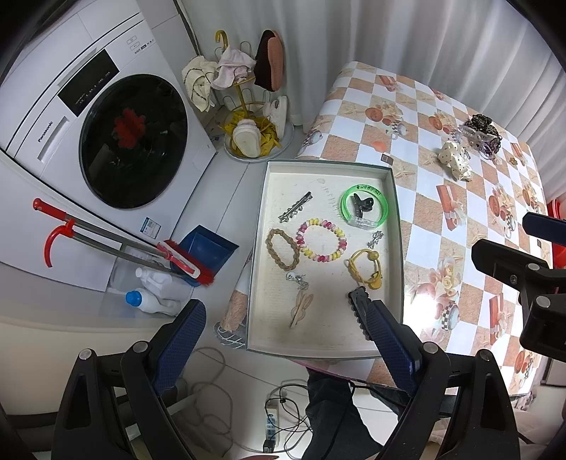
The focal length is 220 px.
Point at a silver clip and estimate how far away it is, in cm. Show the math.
Position in the image: (292, 211)
Endpoints: (279, 221), (311, 195)
Apparent span = √((311 - 279)² + (221 - 195)²) = 41 px
Real span ≈ 6.8 cm
Depth = focal length × real span / apparent span = 220 × 6.8 / 41 = 36.5 cm
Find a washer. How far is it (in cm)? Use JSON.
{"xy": [124, 171], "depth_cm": 57.8}
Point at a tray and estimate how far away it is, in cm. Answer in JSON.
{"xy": [329, 333], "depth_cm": 29.0}
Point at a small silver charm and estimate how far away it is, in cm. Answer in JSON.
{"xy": [378, 235], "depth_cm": 32.0}
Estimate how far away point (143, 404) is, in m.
0.039
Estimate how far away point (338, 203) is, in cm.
34.2
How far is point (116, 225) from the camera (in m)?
0.635
